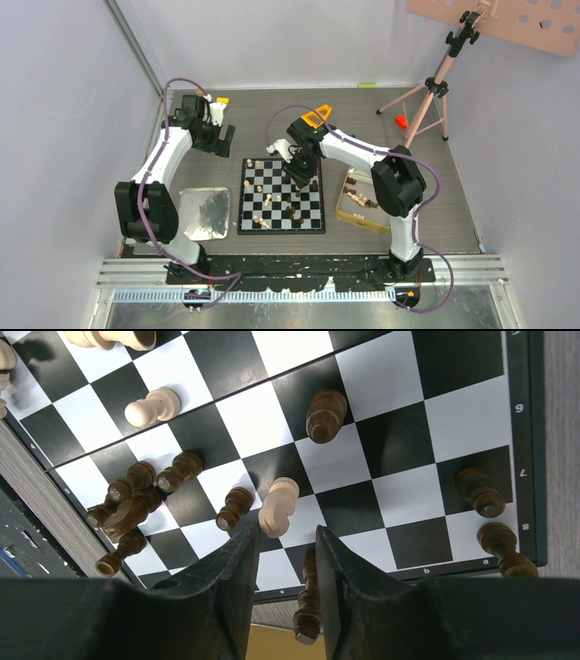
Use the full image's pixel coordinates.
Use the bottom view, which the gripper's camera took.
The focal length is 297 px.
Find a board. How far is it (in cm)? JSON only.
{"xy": [451, 419], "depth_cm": 13.4}
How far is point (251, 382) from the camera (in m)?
0.14
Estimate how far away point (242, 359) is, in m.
0.14
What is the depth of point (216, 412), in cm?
15.2
